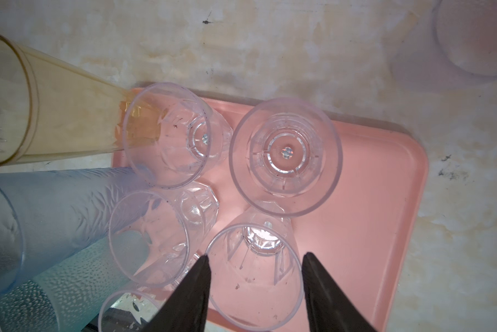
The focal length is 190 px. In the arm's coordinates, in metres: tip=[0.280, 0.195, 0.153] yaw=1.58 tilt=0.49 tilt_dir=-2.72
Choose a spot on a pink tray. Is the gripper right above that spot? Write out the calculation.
Pink tray: pixel (356, 232)
Going straight down, the gripper lands at: (277, 198)
Error right in the image: about 0.092 m
Error up in the image: about -0.034 m
Image right, in the arm's axes = (cos(yaw), sin(yaw)) = (cos(1.58), sin(1.58)) = (-0.009, 1.000)
Image up, in the arm's axes = (-sin(yaw), cos(yaw)) = (-1.000, -0.009)
Move = error right * image right + error up * image up = 0.092 * (-0.009, 1.000) + (-0.034) * (-1.000, -0.009) = (0.033, 0.092) m
Goal = tip + move = (0.280, 0.195) + (0.033, 0.092) = (0.313, 0.287) m
Length of the move = sqrt(0.033^2 + 0.092^2) = 0.098 m
Lined up (within 0.02 m)? 0.098 >= 0.02, so no
